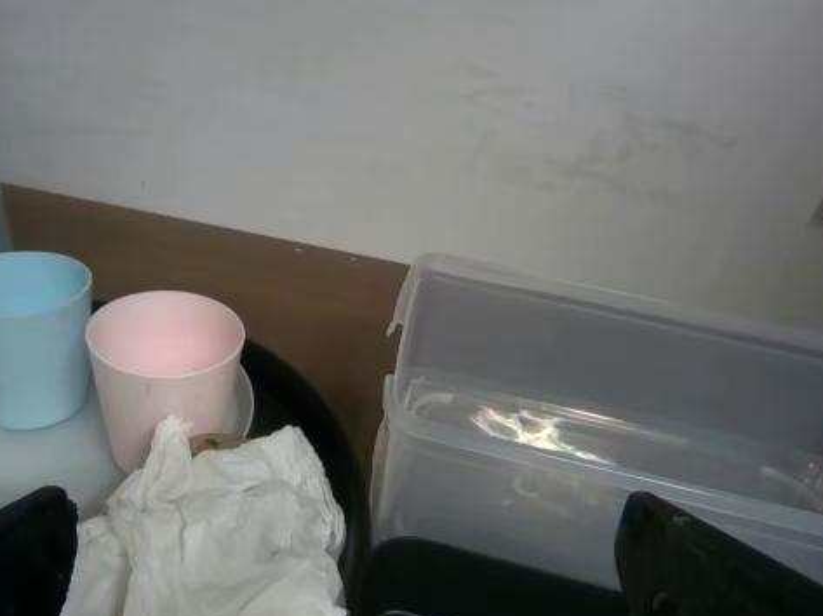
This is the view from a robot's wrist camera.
Is the blue cup most distant from the right or left edge of the photo?
a. left
b. right
b.
If the gripper pulled the blue cup sideways toward itself, which way would the blue cup slide, right or left, from the camera's view?
a. left
b. right
b.
